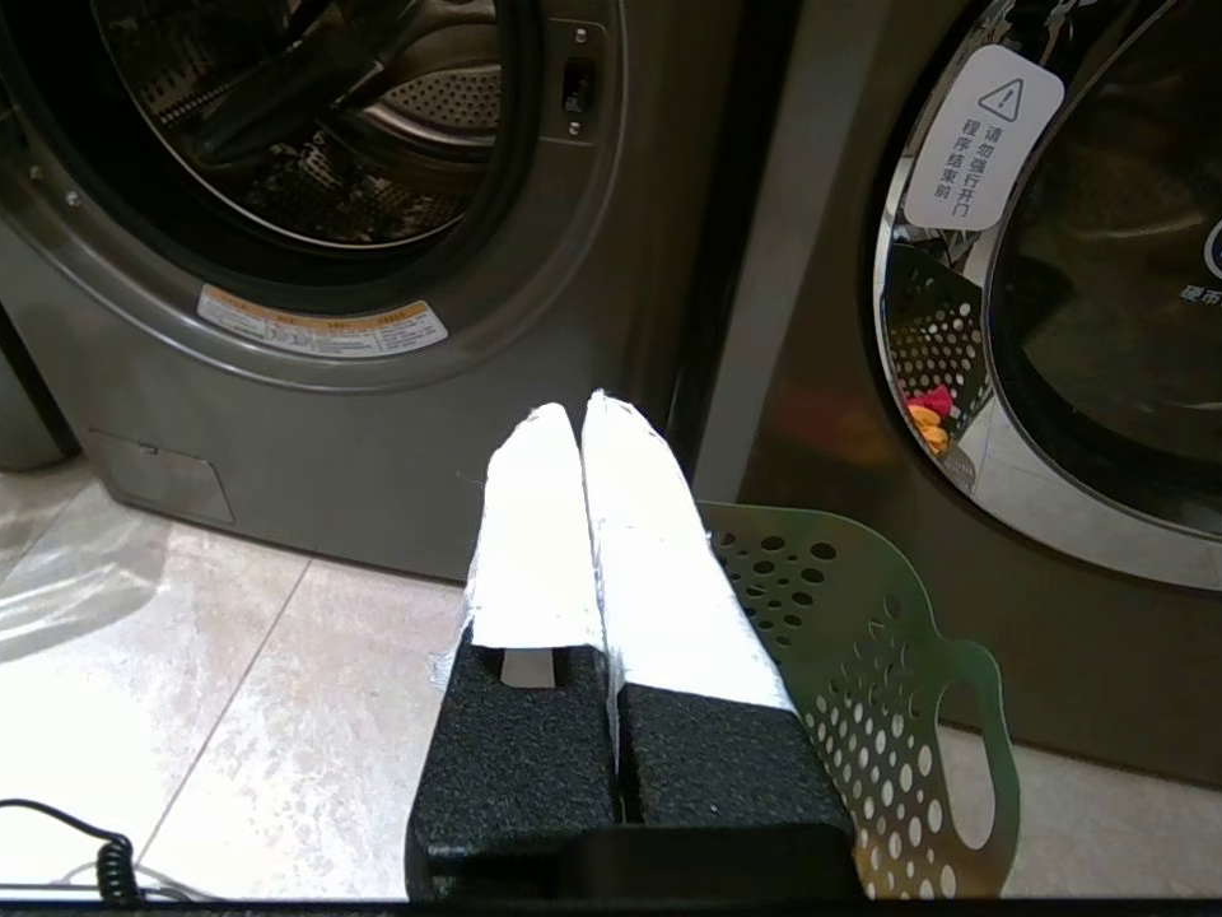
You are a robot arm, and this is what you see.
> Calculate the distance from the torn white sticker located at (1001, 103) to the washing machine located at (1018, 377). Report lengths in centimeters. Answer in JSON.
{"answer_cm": 18.7}
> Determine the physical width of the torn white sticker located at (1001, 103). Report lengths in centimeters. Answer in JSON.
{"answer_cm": 5.4}
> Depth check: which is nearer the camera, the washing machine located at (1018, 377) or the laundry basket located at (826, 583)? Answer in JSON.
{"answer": "washing machine"}
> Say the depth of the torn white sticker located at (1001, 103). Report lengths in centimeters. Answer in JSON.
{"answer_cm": 42.6}
